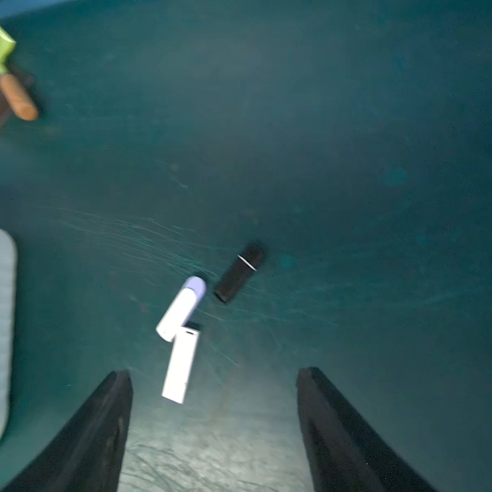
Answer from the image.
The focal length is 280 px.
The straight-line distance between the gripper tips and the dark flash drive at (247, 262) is 0.167 metres.
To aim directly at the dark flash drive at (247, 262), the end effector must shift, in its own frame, down.
